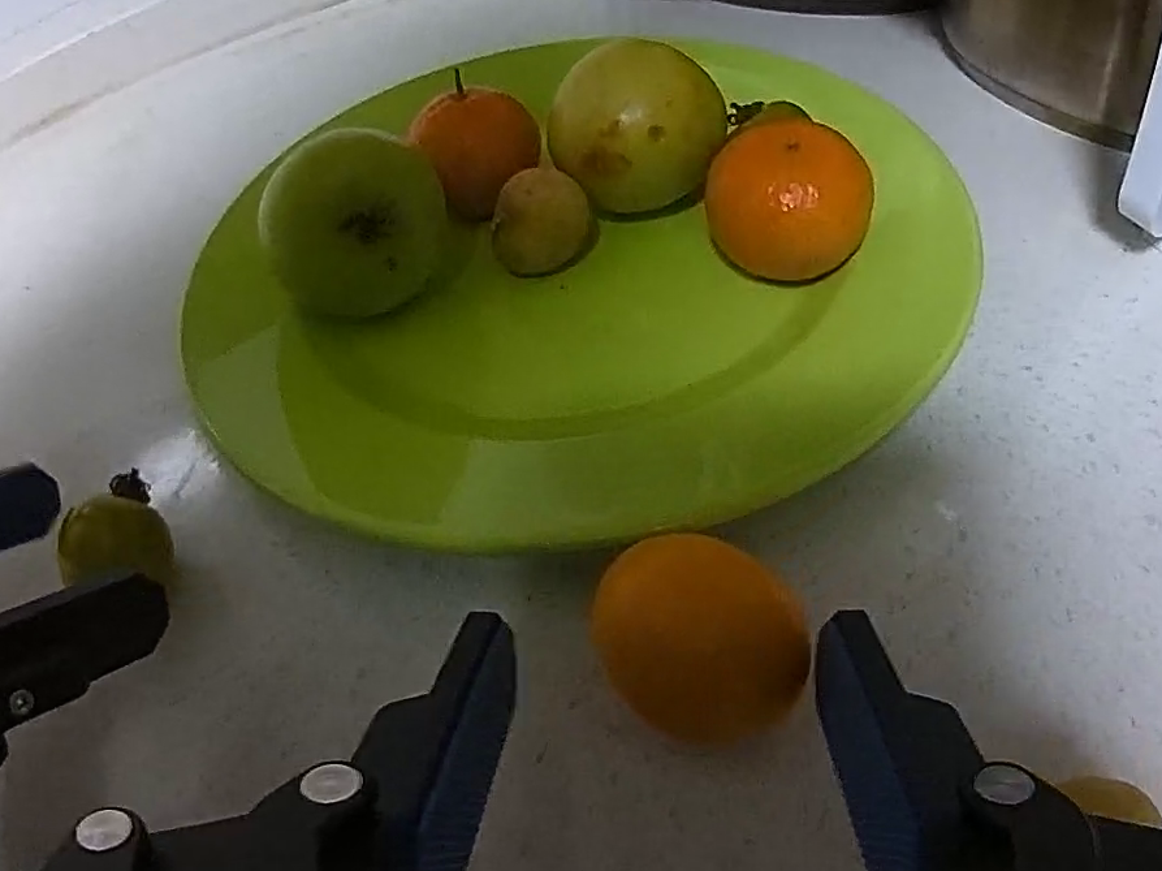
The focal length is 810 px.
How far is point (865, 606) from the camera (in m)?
0.15
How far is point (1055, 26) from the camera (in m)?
0.25
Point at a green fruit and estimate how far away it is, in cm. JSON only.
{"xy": [353, 220], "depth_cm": 17.8}
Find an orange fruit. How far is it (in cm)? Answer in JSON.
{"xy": [700, 637], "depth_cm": 11.8}
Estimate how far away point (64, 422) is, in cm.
19.4
